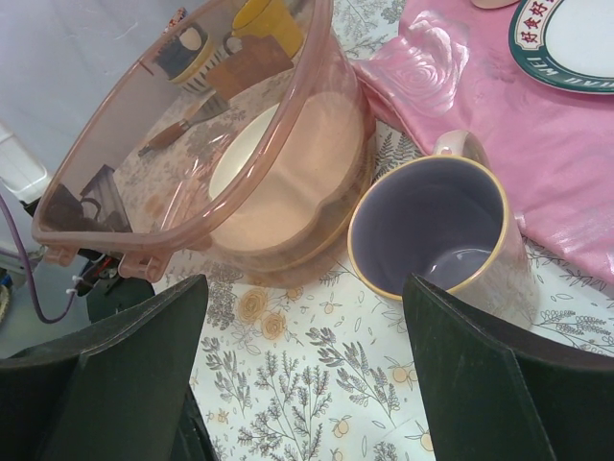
Q1. If the gripper was sweeping rightward in the camera view to line up with the yellow mug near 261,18 and stopped now, which describes its error, stopped short or overshot?
A1. Overshot

Q2. When adding a border on one side to centre the large mint-green plate near 561,38, which side gets the border, right or left?
A2. Right

Q3. If the camera turned toward the large mint-green plate near 561,38 and badly overshot, from which edge of the view would the large mint-green plate near 561,38 leave, left or right?
A3. Left

